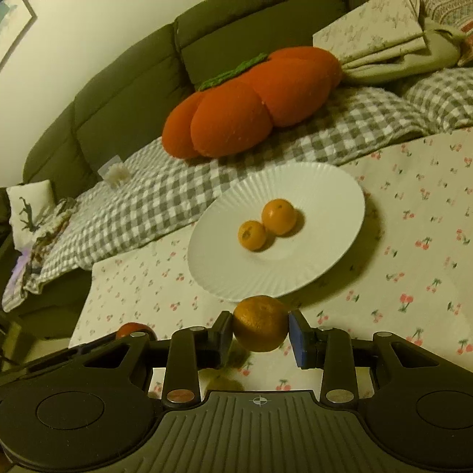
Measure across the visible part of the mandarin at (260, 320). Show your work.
Actual size: about 2.9 cm
Edge pixels: (260, 295), (260, 352)
Apparent size = 352 - 295 = 57 px
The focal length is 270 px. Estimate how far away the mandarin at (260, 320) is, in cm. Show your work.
Depth = focal length * actual size / apparent size = 270 * 2.9 / 57 = 13.7 cm
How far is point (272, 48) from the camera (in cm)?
65.3
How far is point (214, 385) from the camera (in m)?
0.232
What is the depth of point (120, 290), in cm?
42.4
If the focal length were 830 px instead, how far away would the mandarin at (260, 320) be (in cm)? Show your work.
Depth = focal length * actual size / apparent size = 830 * 2.9 / 57 = 42.2 cm
